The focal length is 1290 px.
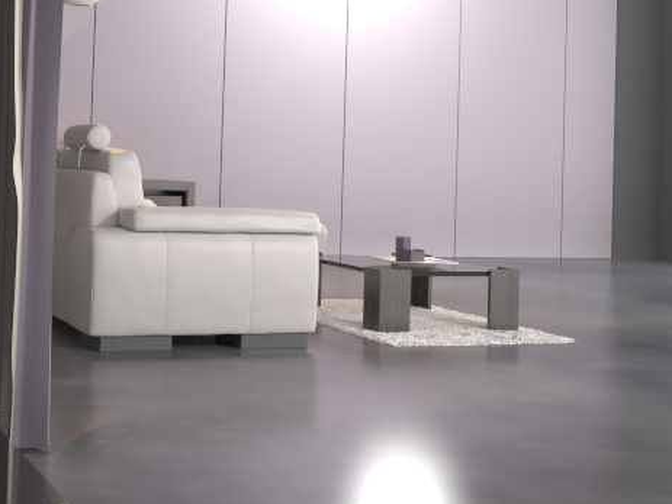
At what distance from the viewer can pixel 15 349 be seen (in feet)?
8.66

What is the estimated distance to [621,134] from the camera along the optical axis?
1101 centimetres

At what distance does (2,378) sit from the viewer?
2.70 metres

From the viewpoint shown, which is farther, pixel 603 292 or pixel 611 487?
pixel 603 292

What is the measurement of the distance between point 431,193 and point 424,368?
5512 mm

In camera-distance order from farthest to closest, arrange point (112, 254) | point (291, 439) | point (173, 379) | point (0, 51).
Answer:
point (112, 254), point (173, 379), point (291, 439), point (0, 51)

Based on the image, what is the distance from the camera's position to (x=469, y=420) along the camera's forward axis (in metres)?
3.89

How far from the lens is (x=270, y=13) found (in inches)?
374

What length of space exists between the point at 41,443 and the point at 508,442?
49.8 inches

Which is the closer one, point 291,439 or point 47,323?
point 47,323

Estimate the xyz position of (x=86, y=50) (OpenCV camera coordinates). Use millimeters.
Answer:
(-1760, -1419, 8897)

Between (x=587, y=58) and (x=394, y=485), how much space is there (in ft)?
27.0

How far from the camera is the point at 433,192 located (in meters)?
10.2

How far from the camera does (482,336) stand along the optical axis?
18.5ft

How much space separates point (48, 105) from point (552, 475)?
1518 millimetres

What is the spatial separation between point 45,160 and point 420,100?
23.7 ft

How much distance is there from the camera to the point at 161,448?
3309mm

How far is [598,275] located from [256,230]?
189 inches

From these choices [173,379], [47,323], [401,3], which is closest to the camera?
[47,323]

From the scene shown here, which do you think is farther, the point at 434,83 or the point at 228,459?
the point at 434,83

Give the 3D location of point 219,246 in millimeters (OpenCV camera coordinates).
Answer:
(-445, -22, 4941)

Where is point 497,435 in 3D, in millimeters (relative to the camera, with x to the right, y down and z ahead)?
(439, 499, 3701)

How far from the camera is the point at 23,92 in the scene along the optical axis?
304 centimetres
